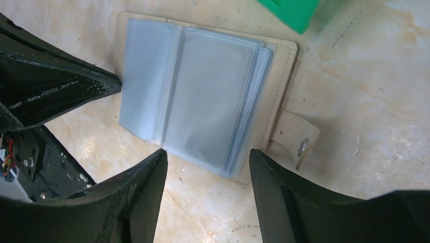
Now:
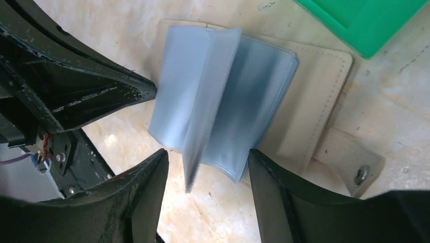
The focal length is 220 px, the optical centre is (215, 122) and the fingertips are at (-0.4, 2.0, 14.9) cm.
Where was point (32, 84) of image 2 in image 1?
out of view
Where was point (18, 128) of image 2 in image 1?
out of view
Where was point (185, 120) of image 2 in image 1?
[155, 112]
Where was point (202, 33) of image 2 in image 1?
[162, 27]
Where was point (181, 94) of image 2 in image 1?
[148, 88]
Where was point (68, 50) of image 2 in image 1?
[21, 44]
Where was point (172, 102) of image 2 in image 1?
[140, 96]
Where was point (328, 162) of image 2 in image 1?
[283, 142]
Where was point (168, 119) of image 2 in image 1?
[139, 112]
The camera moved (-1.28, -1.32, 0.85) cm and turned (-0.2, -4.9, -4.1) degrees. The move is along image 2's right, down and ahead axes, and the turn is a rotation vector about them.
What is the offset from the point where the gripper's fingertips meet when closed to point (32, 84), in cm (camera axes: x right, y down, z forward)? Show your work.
Same point in image 1: out of view, so can't triangulate
Depth ≈ 13.9 cm
Right of the camera ≈ -11.7 cm
Down from the camera ≈ -2.5 cm
From the fingertips = (right, down, depth) - fingertips = (-11.7, -2.5, 13.9) - (-0.4, 2.0, 14.9) = (-11.3, -4.5, -1.0) cm
Between the fingers? no
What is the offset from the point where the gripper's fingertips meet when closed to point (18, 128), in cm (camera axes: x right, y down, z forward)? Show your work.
Same point in image 1: out of view, so can't triangulate
Depth ≈ 14.3 cm
Right of the camera ≈ -13.0 cm
Down from the camera ≈ 0.4 cm
From the fingertips = (right, down, depth) - fingertips = (-13.0, 0.4, 14.3) - (-0.4, 2.0, 14.9) = (-12.6, -1.6, -0.6) cm
Between the fingers? no
